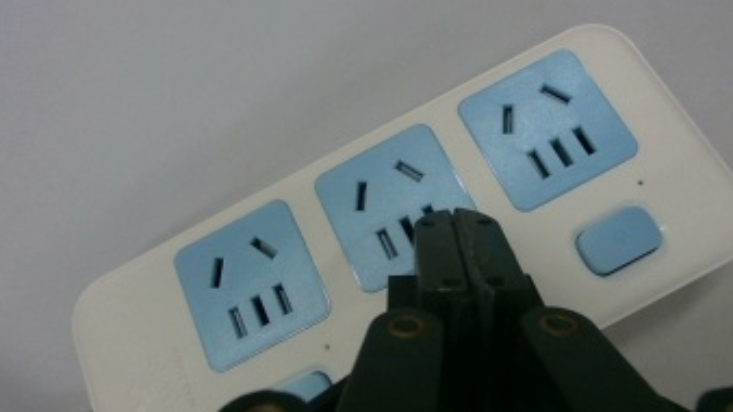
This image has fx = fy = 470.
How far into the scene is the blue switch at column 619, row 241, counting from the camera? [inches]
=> Roughly 4.4 in
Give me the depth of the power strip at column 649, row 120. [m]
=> Roughly 0.120 m
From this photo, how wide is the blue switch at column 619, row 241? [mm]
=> Roughly 12 mm
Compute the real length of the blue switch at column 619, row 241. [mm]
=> Roughly 19 mm
